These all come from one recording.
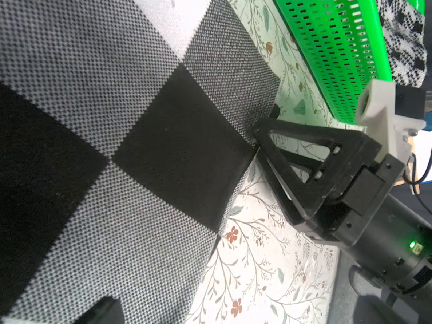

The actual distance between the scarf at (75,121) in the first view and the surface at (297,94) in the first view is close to 25.8 centimeters.
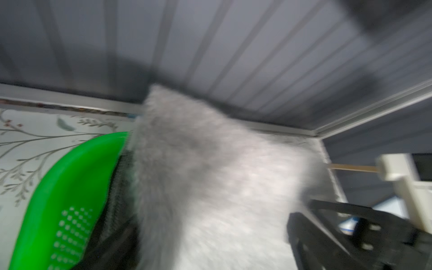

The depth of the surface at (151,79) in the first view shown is 14.7 centimeters.
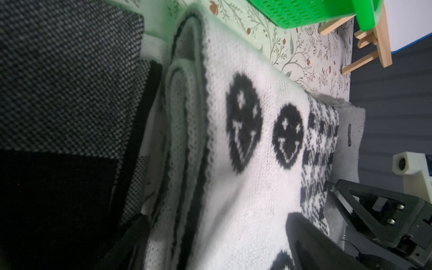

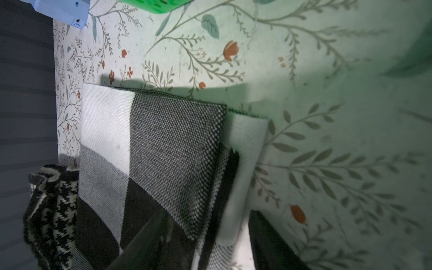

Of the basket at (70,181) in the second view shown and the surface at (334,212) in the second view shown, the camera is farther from the surface at (334,212) in the second view shown.
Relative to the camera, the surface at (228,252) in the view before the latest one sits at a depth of 10.5 centimeters.
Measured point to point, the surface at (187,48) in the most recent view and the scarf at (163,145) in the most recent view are 7.9 centimeters apart.
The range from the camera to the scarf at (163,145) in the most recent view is 11.5 centimeters.
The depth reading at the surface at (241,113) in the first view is 20.3 centimeters.
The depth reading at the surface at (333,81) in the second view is 35.4 centimeters.
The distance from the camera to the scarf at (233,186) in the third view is 10.3 centimeters.
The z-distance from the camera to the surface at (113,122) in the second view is 25.0 centimeters.
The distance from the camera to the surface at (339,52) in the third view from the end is 27.5 centimeters.
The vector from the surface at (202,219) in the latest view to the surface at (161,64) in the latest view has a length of 13.4 centimeters.
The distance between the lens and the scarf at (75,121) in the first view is 12.3 centimeters.
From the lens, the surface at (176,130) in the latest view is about 11.0 centimeters away.
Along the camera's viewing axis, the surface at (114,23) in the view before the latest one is 8.3 centimeters out.
